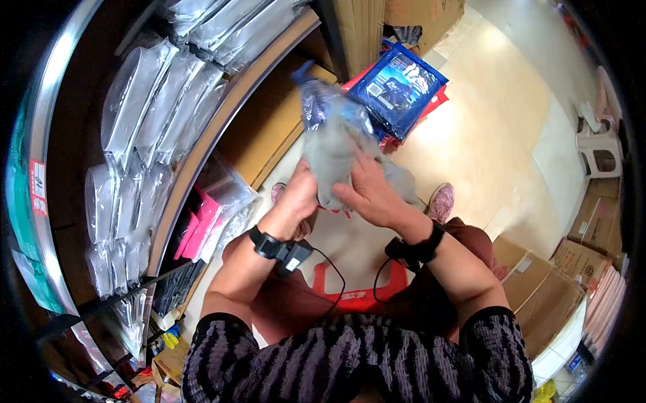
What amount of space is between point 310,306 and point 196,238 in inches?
18.56

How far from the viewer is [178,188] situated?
393mm

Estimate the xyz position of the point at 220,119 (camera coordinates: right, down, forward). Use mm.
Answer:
(-201, -174, 352)

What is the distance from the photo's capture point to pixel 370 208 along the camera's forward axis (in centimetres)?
28.4

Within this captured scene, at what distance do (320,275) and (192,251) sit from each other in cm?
51.3

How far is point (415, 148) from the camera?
74.4cm

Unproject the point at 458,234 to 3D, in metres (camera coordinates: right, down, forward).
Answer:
(0.311, 0.062, 0.388)

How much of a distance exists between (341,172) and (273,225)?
0.431 ft

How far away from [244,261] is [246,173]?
55.6 centimetres

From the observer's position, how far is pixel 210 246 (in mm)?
729

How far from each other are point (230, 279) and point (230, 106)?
0.323 metres

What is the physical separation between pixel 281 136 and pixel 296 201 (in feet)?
1.819

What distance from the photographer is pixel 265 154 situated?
2.587ft

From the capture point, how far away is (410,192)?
41.4 cm

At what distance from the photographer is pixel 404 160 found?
0.758 metres

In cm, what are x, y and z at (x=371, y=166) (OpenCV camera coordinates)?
(8.2, -6.6, 32.2)

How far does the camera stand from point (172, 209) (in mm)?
417

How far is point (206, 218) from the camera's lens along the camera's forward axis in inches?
23.67
